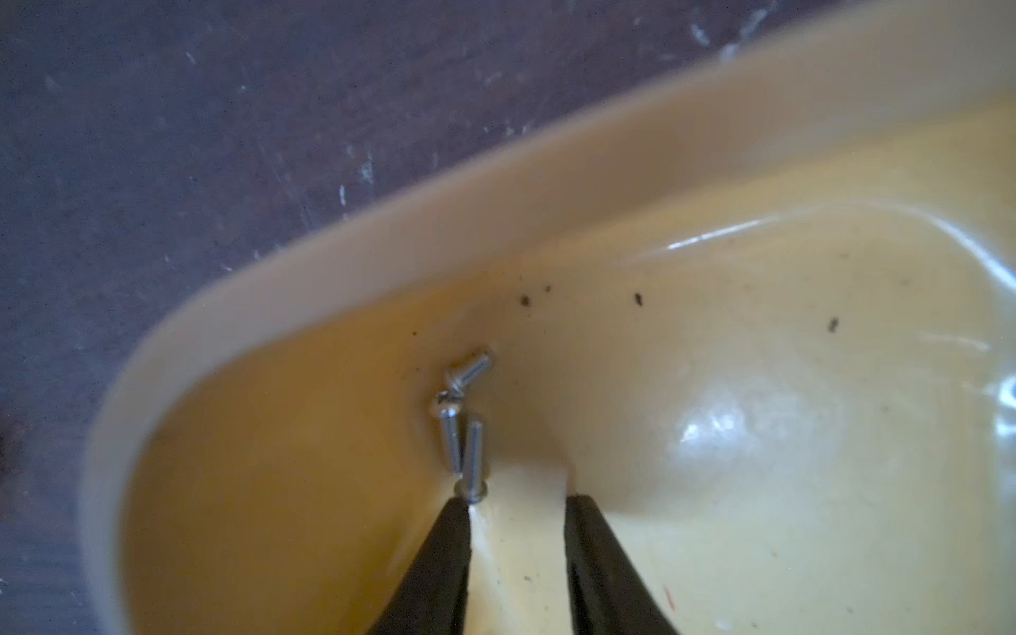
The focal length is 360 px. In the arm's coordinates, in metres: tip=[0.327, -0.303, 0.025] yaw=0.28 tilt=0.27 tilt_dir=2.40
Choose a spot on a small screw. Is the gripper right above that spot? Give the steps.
Small screw: pixel (471, 488)
Where the gripper would land: (515, 496)
Error right in the image ≈ -0.013 m
Error up in the image ≈ 0.003 m
Image right, in the arm's axes = (cos(yaw), sin(yaw)) = (cos(0.28), sin(0.28)) = (0.961, 0.276)
Image up, in the arm's axes = (-sin(yaw), cos(yaw)) = (-0.276, 0.961)
Move = error right · image right + error up · image up = -0.013 · (0.961, 0.276) + 0.003 · (-0.276, 0.961) = (-0.013, -0.001) m
Goal = tip + move = (0.327, -0.303) + (-0.013, -0.001) = (0.314, -0.304) m
Length of the move = √((-0.013)² + (-0.001)²) = 0.013 m
Lined up (within 0.02 m)? 0.013 < 0.02, so yes
